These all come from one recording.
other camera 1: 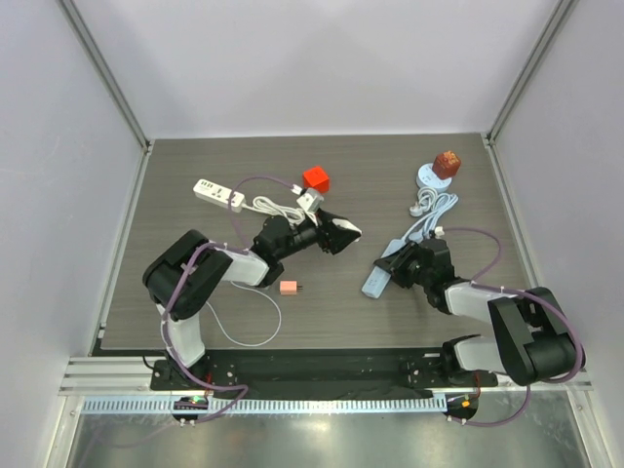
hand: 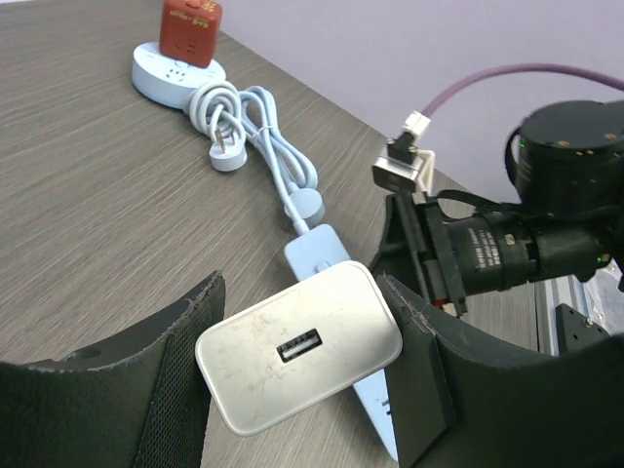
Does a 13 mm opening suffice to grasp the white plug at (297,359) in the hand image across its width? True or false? False.
